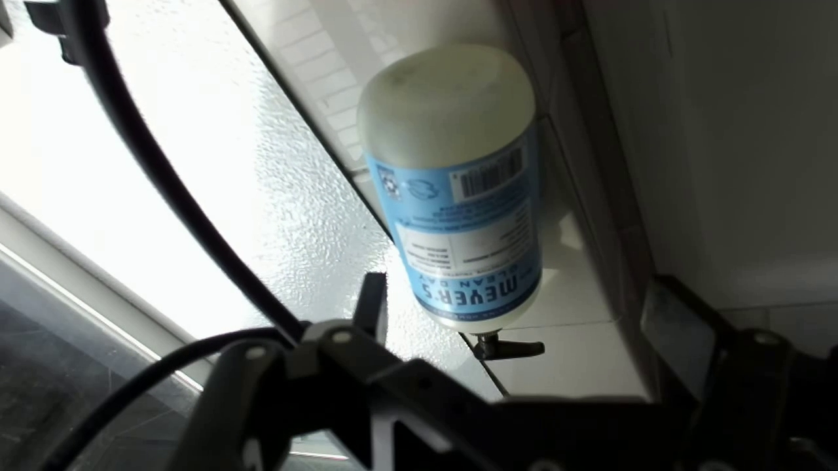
<question>If the robot picked up the smooth printed label and carried it over to the bottle, would it move up or down in the image?</question>
<answer>Up.</answer>
<question>Please say whether the bottle is narrow enough for gripper fingers that open to 3 inches. Reply YES or NO.</question>
<answer>YES.</answer>
